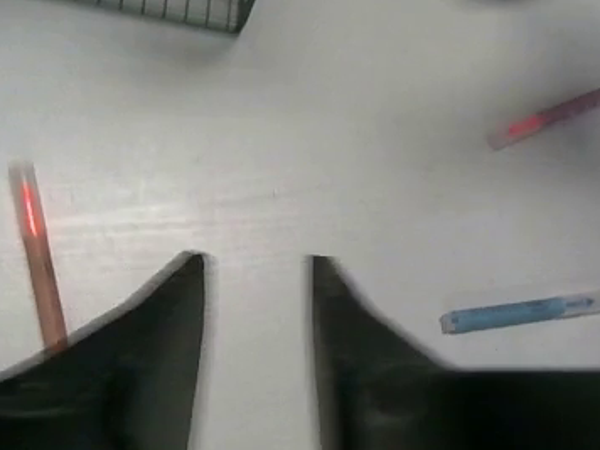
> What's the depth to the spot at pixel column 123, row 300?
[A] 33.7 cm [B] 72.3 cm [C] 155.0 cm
A
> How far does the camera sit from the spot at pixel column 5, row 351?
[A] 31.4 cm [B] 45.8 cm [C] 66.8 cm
A
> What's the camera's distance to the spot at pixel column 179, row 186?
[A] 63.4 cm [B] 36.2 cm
B
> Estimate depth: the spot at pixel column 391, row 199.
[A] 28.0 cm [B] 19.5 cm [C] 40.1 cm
C
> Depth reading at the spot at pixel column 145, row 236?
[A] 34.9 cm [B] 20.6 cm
A
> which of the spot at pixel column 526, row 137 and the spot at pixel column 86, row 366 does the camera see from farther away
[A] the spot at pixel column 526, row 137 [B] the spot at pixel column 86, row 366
A
